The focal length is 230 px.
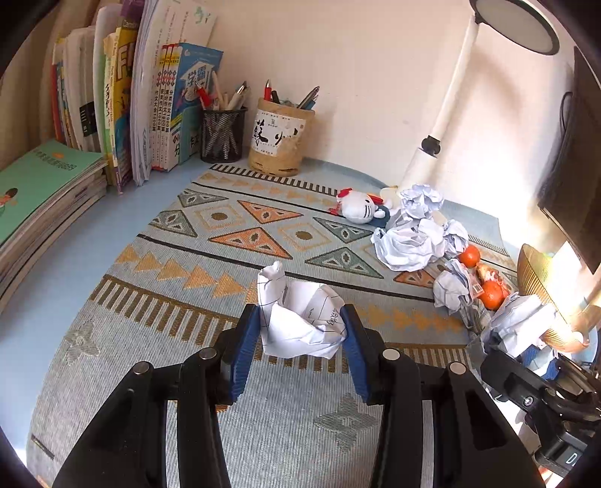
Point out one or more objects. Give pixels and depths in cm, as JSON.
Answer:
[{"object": "patterned mat", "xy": [187, 262], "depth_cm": 19.4}]

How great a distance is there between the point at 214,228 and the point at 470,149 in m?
0.527

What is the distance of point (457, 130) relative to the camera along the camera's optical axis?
34.9 centimetres

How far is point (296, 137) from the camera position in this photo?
33.4 centimetres

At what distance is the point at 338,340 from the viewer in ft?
0.342

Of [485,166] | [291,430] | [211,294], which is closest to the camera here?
[291,430]

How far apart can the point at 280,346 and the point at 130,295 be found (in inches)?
5.27

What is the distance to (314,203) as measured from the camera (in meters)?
0.328

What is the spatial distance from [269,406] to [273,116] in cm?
35.5

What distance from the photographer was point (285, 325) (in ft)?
0.351

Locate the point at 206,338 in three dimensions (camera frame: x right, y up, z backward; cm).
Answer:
(-6.5, -6.2, -14.6)

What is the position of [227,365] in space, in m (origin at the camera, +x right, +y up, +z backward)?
(-0.025, -0.041, -0.073)

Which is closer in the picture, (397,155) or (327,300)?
(327,300)

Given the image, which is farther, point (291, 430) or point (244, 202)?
point (244, 202)

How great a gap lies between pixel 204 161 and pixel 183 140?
0.184ft

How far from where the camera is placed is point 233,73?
0.329 meters

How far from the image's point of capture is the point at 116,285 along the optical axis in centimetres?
15.2

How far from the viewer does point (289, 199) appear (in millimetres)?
323
